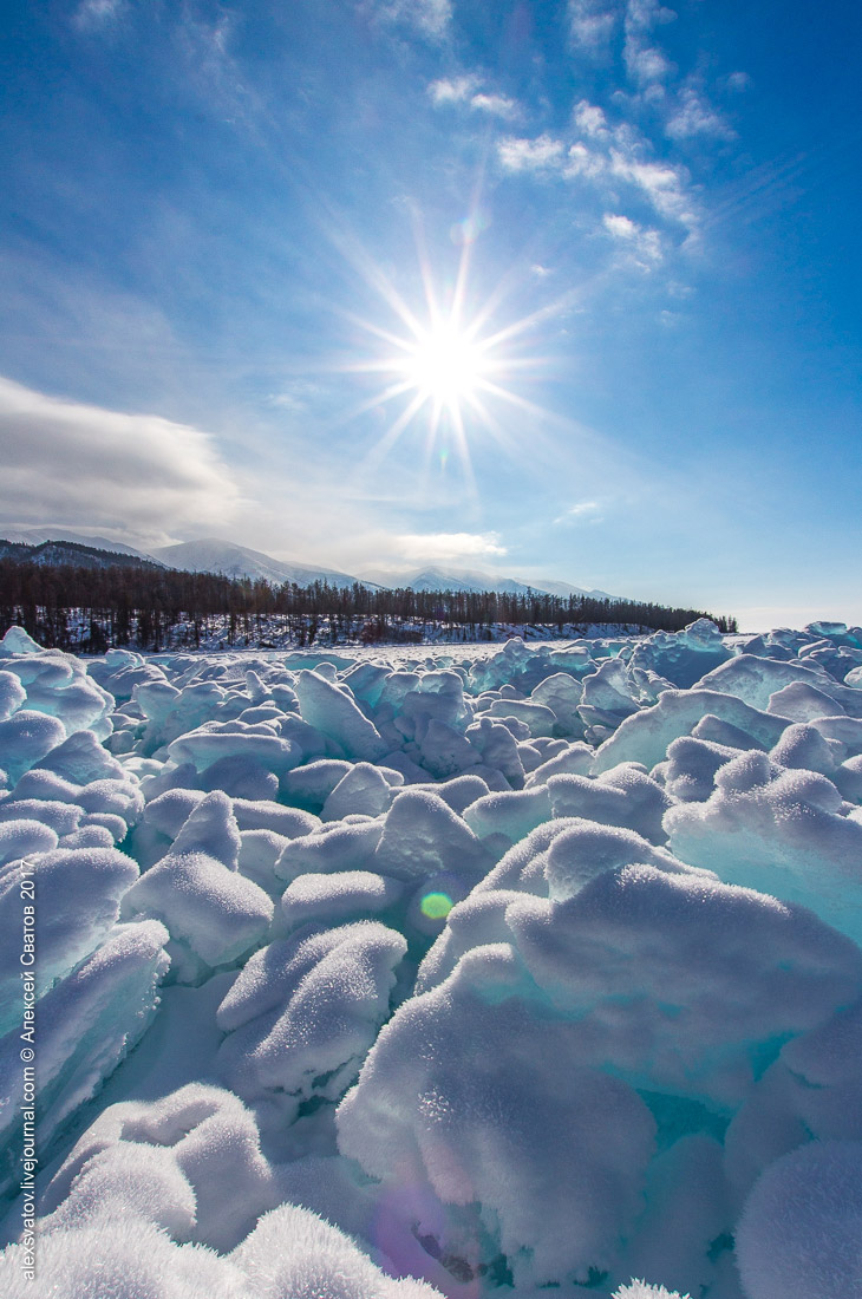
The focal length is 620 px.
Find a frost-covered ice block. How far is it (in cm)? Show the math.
Position in the image: (498, 1131)
Edge pixels: (397, 1012), (611, 1267)
Span in pixels = sqrt((611 - 397)^2 + (1267 - 1012)^2) = 333 px
Actual span ≈ 55.0 cm
Distance = focal length * actual span / span in pixels = 620 * 55.0 / 333 = 102.4 cm
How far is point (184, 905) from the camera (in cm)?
105.0
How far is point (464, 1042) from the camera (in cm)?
103.4
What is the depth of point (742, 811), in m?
1.04
